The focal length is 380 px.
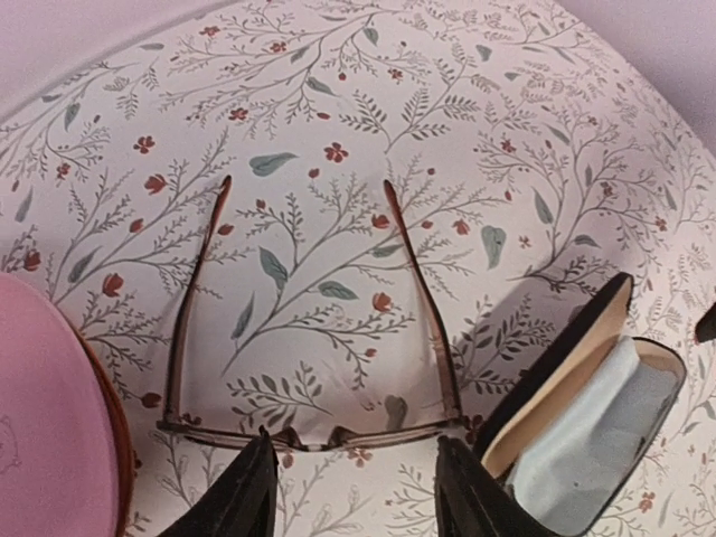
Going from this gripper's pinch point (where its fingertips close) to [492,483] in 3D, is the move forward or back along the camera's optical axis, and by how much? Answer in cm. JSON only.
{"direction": "back", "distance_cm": 2.5}

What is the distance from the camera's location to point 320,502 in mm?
174

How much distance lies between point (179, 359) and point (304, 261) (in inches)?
3.66

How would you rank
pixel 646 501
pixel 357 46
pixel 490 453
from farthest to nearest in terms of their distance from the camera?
1. pixel 357 46
2. pixel 646 501
3. pixel 490 453

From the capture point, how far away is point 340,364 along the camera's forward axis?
20.4 cm

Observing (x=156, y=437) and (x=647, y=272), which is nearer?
(x=156, y=437)

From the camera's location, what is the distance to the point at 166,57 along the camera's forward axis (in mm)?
280

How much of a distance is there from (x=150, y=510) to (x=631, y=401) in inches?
11.57

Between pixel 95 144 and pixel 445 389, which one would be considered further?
pixel 95 144

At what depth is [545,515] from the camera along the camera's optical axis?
0.158 meters

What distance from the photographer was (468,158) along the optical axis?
0.898ft

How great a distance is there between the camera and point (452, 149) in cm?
27.4

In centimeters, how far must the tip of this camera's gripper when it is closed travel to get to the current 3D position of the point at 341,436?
10.4

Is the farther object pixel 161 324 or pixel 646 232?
pixel 646 232

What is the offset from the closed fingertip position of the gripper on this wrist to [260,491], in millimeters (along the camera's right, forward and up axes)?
(-23, -15, -3)

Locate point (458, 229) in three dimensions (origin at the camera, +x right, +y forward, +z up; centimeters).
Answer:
(6.9, 24.8, 2.2)

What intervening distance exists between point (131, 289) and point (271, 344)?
9.3 cm

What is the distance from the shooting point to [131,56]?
0.911 ft

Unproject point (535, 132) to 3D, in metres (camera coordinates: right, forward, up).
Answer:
(0.160, 0.299, 0.116)

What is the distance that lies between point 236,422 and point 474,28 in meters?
0.433

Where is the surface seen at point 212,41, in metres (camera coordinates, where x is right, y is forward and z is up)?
(-0.131, 0.293, 0.203)

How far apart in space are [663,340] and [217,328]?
1.098ft

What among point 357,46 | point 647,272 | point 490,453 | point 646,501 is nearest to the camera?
point 490,453

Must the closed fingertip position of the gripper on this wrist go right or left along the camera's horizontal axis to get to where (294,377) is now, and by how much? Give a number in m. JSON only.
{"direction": "left", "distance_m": 0.033}

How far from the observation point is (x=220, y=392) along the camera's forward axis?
189 mm

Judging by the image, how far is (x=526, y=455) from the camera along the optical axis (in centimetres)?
17.6

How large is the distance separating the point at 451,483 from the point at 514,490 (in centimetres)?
12.4
